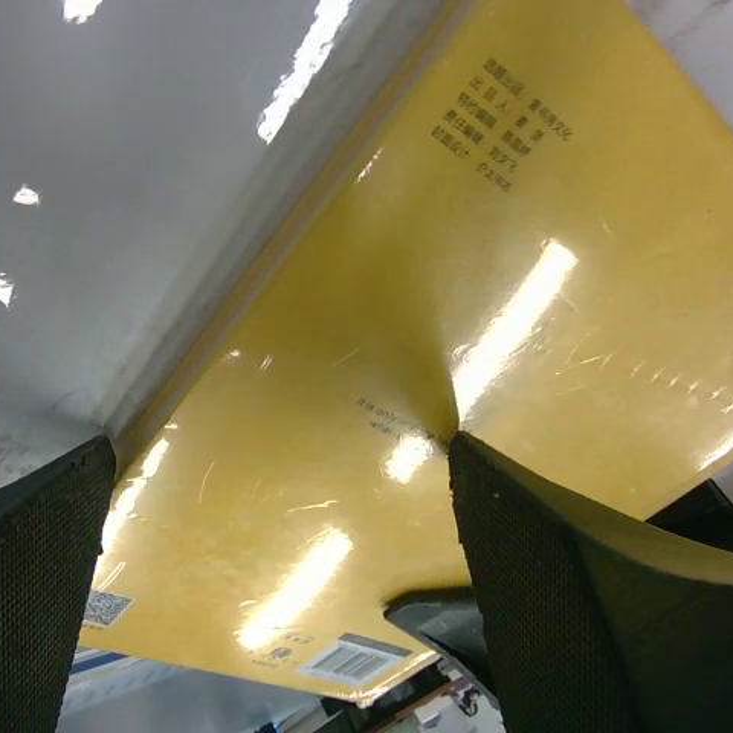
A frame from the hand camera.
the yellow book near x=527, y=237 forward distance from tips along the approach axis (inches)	0.6
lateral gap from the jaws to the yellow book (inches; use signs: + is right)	2.0
